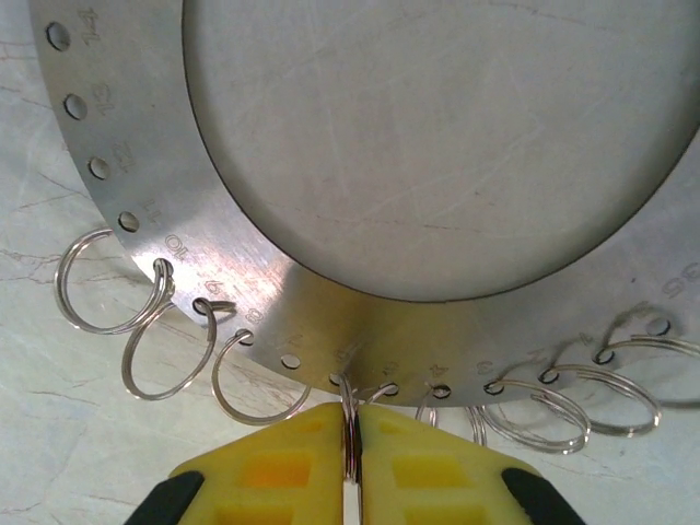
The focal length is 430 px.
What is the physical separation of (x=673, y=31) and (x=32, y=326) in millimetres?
144

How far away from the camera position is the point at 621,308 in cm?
8.6

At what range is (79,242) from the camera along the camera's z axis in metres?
0.093

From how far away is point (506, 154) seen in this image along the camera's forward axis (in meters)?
0.078

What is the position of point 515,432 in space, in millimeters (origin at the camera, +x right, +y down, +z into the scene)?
(41, 41, 103)

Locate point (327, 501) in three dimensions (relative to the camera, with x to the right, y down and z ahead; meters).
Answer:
(-0.002, 0.032, 0.058)

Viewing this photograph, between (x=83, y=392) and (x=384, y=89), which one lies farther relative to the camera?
(x=83, y=392)

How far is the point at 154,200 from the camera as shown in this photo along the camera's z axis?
8.8 centimetres

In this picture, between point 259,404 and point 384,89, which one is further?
point 259,404

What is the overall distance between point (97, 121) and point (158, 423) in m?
0.076

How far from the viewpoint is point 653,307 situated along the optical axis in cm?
8.5

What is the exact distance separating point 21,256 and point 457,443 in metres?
0.101

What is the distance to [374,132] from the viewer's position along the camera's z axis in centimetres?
7.8

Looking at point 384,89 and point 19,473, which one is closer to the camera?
point 384,89

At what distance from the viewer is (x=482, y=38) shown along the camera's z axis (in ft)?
0.232

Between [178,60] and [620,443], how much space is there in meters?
0.126

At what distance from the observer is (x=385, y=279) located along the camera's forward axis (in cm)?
9.0

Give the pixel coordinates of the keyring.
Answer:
(350, 429)
